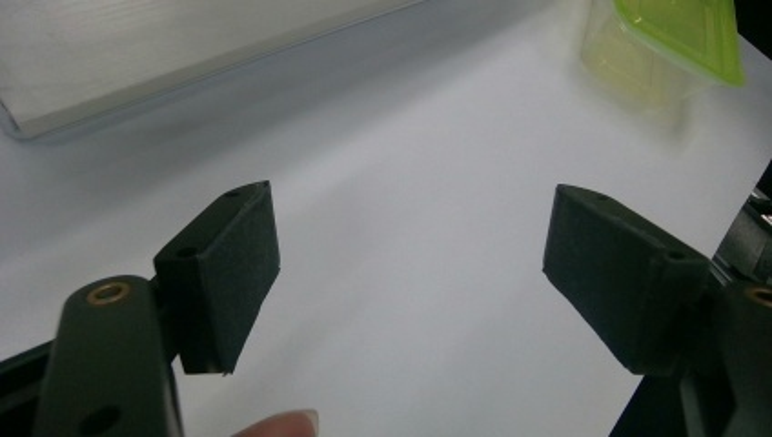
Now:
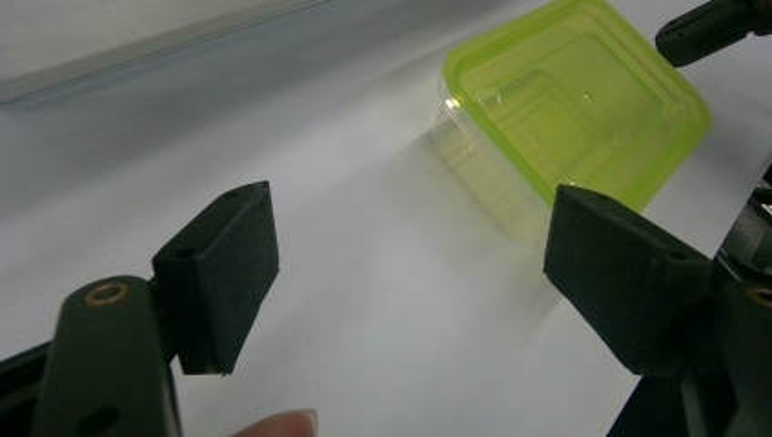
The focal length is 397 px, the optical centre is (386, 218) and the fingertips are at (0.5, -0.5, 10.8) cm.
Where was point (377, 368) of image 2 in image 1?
[378, 372]
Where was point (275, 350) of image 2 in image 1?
[282, 353]
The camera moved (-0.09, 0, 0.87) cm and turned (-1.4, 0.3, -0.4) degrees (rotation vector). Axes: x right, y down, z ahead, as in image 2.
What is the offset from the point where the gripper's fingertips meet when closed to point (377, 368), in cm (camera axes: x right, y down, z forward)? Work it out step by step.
In image 1: (378, 372)
Lens distortion: small
Corrected for the turn = (378, 372) rotated by (1.4, -0.3, 0.4) degrees = (375, 361)
Parallax in y = 361 - 368 = -7 px, too small to triangulate
Depth ≈ 16.4 cm
Right of the camera = (x - centre x) * depth / focal length = (377 - 386) * 16.4 / 397 = -0.4 cm
Down from the camera = (y - centre y) * depth / focal length = (368 - 218) * 16.4 / 397 = 6.2 cm
Offset = (right, down, depth) - fingertips = (-0.4, 6.2, 16.4) - (0.5, -0.5, 10.8) = (-0.9, 6.7, 5.6) cm
Between the fingers? no
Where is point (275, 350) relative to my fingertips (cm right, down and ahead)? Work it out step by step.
In image 1: (282, 353)
Lens distortion: small
Corrected for the turn = (282, 353) rotated by (1.4, -0.3, 0.4) degrees = (280, 342)
Parallax in y = 342 - 350 = -8 px, too small to triangulate
Depth ≈ 15.6 cm
Right of the camera = (x - centre x) * depth / focal length = (275 - 386) * 15.6 / 397 = -4.4 cm
Down from the camera = (y - centre y) * depth / focal length = (350 - 218) * 15.6 / 397 = 5.2 cm
Offset = (right, down, depth) - fingertips = (-4.4, 5.2, 15.6) - (0.5, -0.5, 10.8) = (-4.9, 5.7, 4.8) cm
Between the fingers? no
